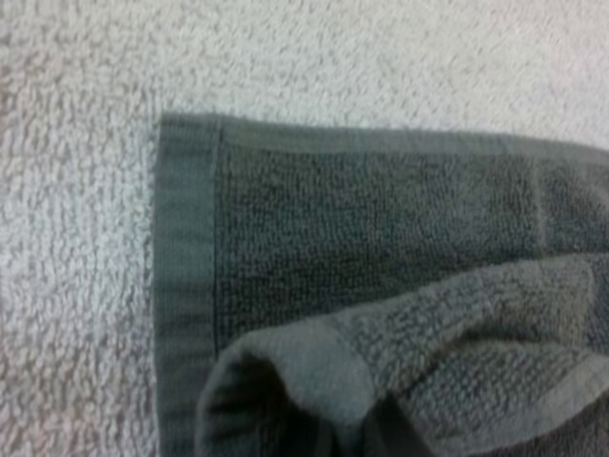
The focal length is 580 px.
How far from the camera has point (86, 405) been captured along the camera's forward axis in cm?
12.5

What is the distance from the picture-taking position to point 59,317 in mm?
125

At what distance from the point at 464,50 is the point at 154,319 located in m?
0.15

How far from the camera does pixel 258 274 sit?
0.373 feet

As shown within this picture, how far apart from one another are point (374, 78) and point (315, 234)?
7.7 centimetres

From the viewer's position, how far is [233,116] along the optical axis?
144 mm

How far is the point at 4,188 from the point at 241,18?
75 millimetres

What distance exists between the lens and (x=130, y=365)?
0.13m

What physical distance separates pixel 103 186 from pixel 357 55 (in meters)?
0.09

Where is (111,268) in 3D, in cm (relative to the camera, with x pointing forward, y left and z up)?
(13.2, 4.7, -0.7)

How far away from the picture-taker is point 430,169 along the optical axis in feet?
0.46

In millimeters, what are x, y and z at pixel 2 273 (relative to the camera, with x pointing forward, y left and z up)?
(120, 64, -7)

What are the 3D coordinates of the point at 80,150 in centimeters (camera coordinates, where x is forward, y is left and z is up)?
(13.2, 5.4, 2.0)

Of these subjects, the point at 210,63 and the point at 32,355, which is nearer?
the point at 32,355

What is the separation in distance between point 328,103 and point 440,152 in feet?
0.13

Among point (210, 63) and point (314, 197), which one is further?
point (210, 63)

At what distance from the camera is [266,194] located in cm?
11.6

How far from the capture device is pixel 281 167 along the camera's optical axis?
0.12 metres

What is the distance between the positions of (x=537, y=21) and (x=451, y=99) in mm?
66

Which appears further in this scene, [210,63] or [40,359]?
[210,63]

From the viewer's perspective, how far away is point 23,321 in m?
0.12
